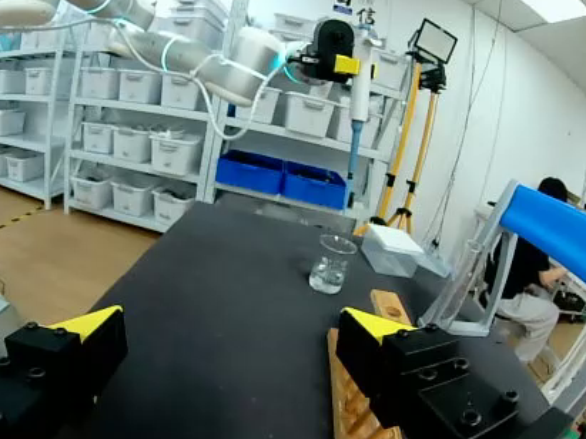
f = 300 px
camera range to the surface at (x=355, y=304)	0.486 m
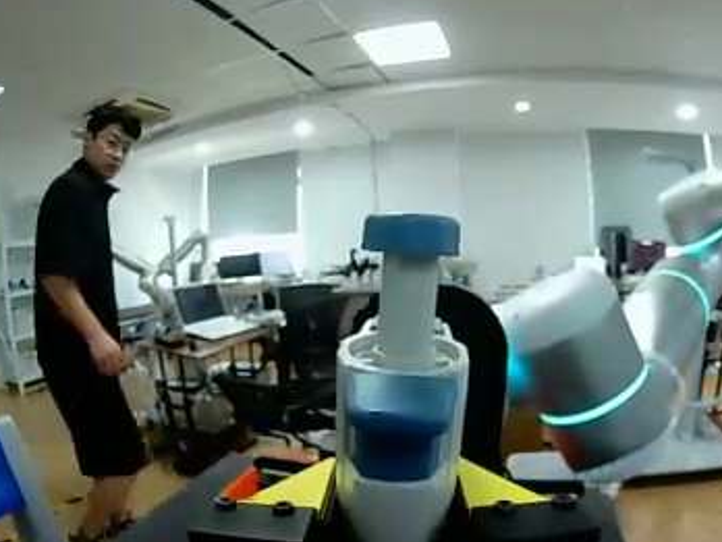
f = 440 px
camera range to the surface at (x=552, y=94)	3.584 m
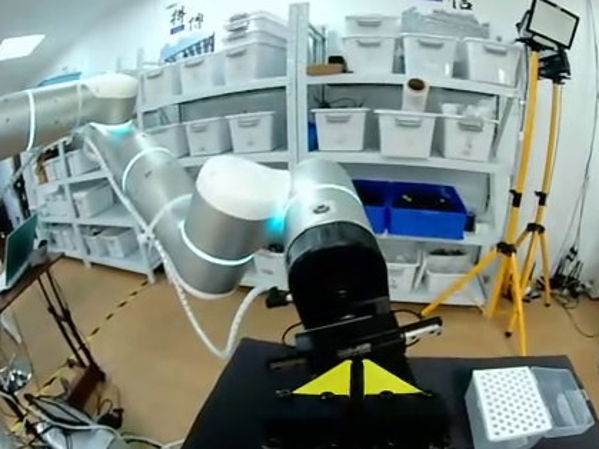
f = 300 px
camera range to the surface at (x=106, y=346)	1.608 m
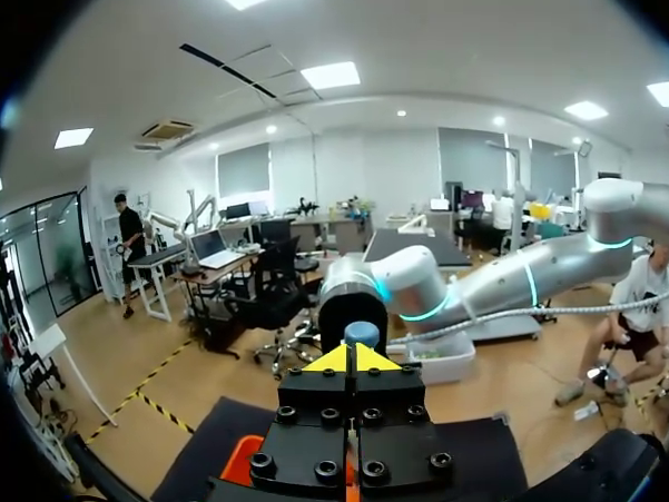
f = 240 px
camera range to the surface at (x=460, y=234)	3.898 m
